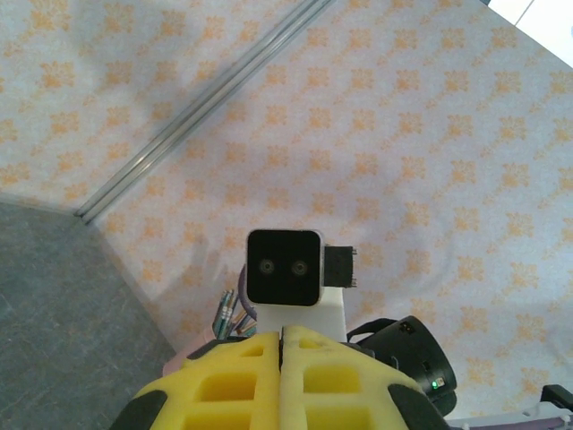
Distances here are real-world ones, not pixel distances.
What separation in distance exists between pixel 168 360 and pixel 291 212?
36.6 centimetres

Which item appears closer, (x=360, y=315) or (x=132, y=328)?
(x=132, y=328)

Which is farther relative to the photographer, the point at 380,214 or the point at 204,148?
the point at 204,148

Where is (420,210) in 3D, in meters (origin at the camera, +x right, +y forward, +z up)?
(0.273, 0.694, 0.010)

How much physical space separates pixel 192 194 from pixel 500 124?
651 millimetres

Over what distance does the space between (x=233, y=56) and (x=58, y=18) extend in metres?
0.355

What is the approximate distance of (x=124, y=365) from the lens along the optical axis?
0.528 m

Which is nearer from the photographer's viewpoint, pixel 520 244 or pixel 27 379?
pixel 27 379

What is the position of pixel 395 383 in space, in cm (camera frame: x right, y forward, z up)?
(2.1, 6.4, -3.1)

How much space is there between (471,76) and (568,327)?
50.7 centimetres

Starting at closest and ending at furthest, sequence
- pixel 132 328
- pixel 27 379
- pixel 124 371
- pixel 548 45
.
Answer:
pixel 27 379 → pixel 124 371 → pixel 132 328 → pixel 548 45

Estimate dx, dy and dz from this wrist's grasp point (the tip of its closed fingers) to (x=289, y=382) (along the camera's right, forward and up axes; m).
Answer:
(0.000, -0.028, 0.004)

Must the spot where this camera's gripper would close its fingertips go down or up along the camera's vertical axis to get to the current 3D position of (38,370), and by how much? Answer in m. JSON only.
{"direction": "down", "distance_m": 0.146}

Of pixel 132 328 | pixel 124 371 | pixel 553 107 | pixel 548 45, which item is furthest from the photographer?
pixel 548 45

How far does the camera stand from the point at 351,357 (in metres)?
0.073

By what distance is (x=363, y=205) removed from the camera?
715mm

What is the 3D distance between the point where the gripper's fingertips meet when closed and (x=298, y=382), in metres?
0.029

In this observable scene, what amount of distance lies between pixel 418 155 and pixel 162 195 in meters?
0.556

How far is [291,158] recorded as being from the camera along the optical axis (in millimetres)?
754

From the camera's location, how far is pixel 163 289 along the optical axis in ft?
2.492

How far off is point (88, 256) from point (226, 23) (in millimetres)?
515

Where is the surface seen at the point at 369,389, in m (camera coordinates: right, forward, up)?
(0.016, 0.064, -0.032)

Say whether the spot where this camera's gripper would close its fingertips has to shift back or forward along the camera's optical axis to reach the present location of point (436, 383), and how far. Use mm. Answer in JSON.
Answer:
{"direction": "forward", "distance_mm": 132}

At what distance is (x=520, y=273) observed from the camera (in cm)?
64.7

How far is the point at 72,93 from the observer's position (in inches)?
22.00

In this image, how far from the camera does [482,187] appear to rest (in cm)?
68.0

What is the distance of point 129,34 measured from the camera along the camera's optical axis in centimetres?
54.8
